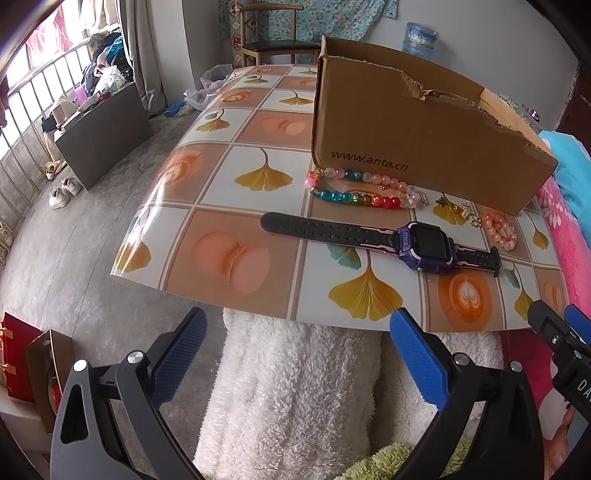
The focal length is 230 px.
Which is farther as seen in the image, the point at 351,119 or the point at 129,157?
the point at 129,157

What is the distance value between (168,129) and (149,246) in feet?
4.462

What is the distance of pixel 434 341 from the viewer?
0.075m

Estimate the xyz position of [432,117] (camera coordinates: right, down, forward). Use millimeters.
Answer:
(112, -108, 138)

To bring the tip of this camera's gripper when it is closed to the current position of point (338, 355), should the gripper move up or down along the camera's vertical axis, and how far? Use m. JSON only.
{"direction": "down", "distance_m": 0.041}

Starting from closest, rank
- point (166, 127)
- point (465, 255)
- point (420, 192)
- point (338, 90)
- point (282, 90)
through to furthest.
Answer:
point (338, 90)
point (465, 255)
point (420, 192)
point (282, 90)
point (166, 127)

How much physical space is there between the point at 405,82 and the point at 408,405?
10.41 inches

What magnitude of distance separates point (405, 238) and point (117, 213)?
1083 millimetres

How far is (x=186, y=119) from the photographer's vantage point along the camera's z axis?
1.151m

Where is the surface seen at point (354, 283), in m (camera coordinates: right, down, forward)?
(0.041, 0.024, 0.155)

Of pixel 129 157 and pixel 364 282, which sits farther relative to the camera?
pixel 129 157

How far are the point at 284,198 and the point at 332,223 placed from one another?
4.9 centimetres

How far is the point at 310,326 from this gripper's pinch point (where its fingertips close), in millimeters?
32

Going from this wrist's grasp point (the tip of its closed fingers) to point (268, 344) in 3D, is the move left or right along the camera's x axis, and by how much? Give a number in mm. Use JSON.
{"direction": "left", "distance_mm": 20}

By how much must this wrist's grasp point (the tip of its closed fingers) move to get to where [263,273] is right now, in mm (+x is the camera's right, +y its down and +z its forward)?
(-22, -18, 27)

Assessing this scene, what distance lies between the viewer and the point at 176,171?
21.0 cm

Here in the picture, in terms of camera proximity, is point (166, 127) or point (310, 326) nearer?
point (310, 326)

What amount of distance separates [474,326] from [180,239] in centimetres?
25.2

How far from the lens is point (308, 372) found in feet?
0.461

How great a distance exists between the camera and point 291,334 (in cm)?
15.3

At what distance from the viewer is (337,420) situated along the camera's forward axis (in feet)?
0.415

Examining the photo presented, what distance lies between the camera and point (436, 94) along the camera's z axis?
119 millimetres

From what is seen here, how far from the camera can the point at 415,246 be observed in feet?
0.510

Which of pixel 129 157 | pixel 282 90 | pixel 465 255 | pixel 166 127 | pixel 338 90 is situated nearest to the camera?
pixel 338 90

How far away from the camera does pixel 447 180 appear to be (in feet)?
0.634

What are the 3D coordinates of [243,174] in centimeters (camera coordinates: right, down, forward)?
(-5.0, -7.2, 20.9)

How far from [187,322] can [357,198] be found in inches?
6.32
